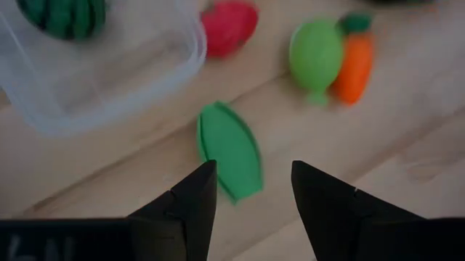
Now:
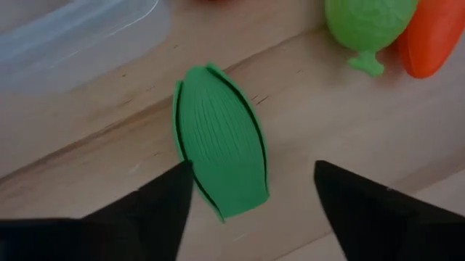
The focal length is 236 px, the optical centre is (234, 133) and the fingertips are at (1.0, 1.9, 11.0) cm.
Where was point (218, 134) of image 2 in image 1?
[231, 148]
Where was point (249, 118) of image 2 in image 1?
[246, 136]
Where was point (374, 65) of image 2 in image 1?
[322, 99]
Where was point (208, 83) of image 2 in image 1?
[219, 115]
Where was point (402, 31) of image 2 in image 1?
[336, 75]
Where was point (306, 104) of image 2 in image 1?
[282, 125]
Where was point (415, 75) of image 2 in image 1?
[346, 103]
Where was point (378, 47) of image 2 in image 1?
[324, 86]
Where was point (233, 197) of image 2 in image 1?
[240, 186]
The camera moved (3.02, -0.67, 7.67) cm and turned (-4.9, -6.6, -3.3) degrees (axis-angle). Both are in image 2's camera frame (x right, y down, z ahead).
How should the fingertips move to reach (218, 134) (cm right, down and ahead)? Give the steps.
Match in image 1: (231, 148)
Lens distortion: small
Corrected for the turn = (231, 148) rotated by (4.9, 6.6, 3.3) degrees = (258, 128)
Shift in x = 258 − 218 = 40 px
Pixels from centre = 258 − 234 = 24 px
Depth = (focal length × move right − pixels from centre × move ahead) ÷ shift = (236 × 3.02 − 24 × 7.67) ÷ 40 = (712.72 − 184.08) ÷ 40 = 528.64 ÷ 40 = 13.2 cm
Right of the camera = (x − centre x) × depth ÷ focal length = (218 − 234) × 13.2 ÷ 236 = -0.9 cm
Down from the camera = (y − centre y) × depth ÷ focal length = (134 − 133) × 13.2 ÷ 236 = 0.1 cm
From the fingertips = (right, down, depth) − fingertips = (-0.9, 0.1, 13.2) − (1.0, 1.9, 11.0) = (-1.9, -1.8, 2.2) cm
If I closed now, would that point be between the fingertips? no
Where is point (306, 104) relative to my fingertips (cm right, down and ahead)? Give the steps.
Match in image 1: (282, 125)
Lens distortion: small
Corrected for the turn = (282, 125) rotated by (4.9, 6.6, 3.3) degrees = (313, 108)
Shift in x = 313 − 306 = 7 px, too small to triangulate
Depth by eye ≈ 17.3 cm
Right of the camera = (x − centre x) × depth ÷ focal length = (306 − 234) × 17.3 ÷ 236 = 5.3 cm
Down from the camera = (y − centre y) × depth ÷ focal length = (104 − 133) × 17.3 ÷ 236 = -2.1 cm
From the fingertips = (right, down, depth) − fingertips = (5.3, -2.1, 17.3) − (1.0, 1.9, 11.0) = (4.3, -4.0, 6.3) cm
If I closed now, would that point be between the fingertips? no
